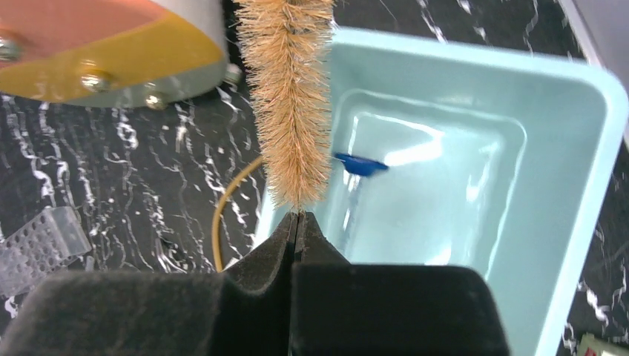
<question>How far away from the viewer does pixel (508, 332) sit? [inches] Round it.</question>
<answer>Around 9 inches.</answer>
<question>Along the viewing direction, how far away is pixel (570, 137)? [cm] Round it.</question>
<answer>Around 22 centimetres.</answer>
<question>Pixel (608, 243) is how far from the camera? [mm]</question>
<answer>Around 314 millimetres.</answer>
